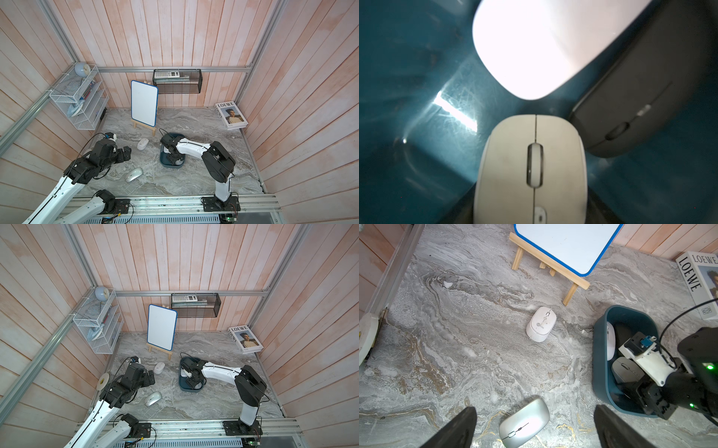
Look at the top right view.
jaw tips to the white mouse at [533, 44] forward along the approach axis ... 1cm
